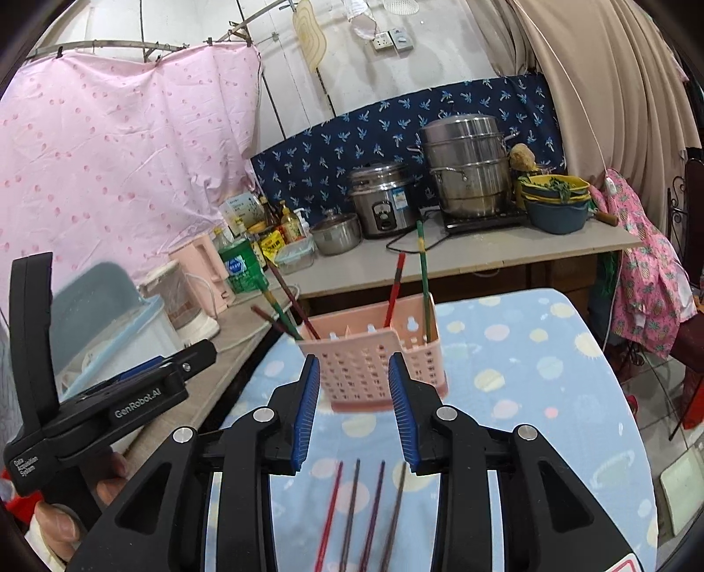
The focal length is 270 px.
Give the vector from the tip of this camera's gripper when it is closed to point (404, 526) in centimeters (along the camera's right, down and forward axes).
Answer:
(5.5, 22.0, 9.0)

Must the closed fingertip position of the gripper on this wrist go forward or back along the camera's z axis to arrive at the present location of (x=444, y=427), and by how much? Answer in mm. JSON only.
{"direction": "back", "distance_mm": 59}

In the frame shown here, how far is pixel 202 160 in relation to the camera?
913 millimetres

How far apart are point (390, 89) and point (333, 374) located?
1.222m

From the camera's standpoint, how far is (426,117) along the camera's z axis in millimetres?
918

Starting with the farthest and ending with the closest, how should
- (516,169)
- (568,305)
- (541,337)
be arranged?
(516,169) > (568,305) > (541,337)

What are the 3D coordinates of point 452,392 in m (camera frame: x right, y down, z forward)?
(0.146, 0.143, 0.367)

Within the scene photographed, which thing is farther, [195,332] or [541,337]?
[195,332]

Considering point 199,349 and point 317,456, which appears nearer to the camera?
point 199,349

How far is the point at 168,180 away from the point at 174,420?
31.39 inches

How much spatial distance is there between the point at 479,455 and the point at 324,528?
0.307 meters

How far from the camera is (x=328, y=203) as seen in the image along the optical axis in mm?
1266

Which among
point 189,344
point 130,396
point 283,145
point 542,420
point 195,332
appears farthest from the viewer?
point 283,145

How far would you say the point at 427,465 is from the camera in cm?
6.3

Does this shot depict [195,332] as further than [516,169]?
No

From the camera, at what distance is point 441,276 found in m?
0.654

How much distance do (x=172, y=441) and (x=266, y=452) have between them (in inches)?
1.15

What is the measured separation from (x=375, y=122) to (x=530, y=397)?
3.657 feet

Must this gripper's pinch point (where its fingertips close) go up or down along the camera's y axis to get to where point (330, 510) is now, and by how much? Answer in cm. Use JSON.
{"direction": "down", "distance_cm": 22.8}

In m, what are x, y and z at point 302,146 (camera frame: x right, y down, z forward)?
(-0.237, -0.687, 1.106)

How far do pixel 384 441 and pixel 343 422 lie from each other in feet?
0.252

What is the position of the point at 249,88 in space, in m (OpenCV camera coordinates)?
(-0.515, -1.024, 0.983)

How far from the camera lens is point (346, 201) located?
124.1cm

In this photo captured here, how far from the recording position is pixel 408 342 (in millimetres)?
395

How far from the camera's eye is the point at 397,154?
103.8 centimetres

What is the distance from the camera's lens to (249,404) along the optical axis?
0.476 m

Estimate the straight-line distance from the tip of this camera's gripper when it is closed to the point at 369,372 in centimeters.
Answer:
23.4
